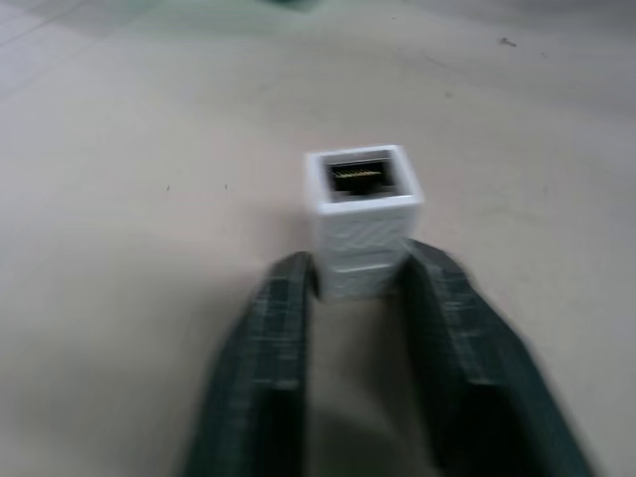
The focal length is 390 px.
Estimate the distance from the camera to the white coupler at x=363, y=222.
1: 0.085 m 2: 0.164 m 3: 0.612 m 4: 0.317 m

1

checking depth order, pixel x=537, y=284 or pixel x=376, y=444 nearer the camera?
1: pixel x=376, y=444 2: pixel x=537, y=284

1

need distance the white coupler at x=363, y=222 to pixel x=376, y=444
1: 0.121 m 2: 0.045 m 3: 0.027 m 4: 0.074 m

2

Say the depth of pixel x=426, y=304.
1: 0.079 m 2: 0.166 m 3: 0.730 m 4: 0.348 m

1

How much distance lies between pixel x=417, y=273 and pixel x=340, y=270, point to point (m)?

0.019 m

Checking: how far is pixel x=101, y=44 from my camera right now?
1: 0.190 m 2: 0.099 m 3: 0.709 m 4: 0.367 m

1

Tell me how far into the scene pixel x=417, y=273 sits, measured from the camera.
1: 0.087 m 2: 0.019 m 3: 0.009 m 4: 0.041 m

1

